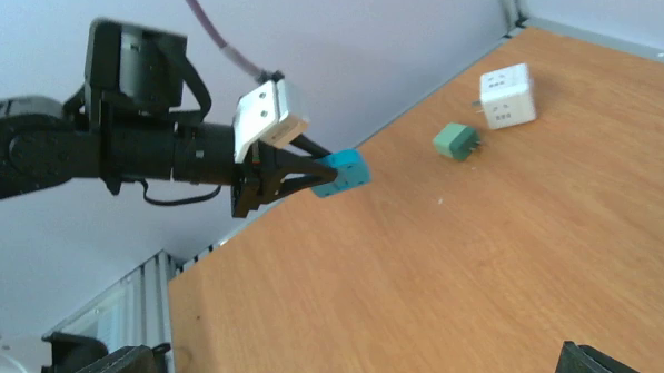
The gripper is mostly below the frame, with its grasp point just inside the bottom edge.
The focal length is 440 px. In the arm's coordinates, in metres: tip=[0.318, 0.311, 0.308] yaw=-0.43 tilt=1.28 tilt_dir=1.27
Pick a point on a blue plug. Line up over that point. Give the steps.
Blue plug: at (352, 167)
Going straight down, the gripper lands: below the picture
Offset right in the picture ≈ -0.080 m
Offset up in the picture ≈ 0.308 m
Picture right, in the arm's axes = (cos(yaw), sin(yaw)) = (cos(-0.43), sin(-0.43)) = (0.909, -0.417)
Picture up, in the arm's axes = (-sin(yaw), cos(yaw)) = (0.417, 0.909)
Move = offset right · picture right + offset up · picture up = -0.080 · (0.909, -0.417) + 0.308 · (0.417, 0.909) = (0.056, 0.313) m
New position = tip + move = (0.318, 0.311) + (0.056, 0.313) = (0.374, 0.624) m
Length of the move = √(0.056² + 0.313²) = 0.318 m
Lined up before moving (within 0.02 m)? 0.318 ≥ 0.02, so no
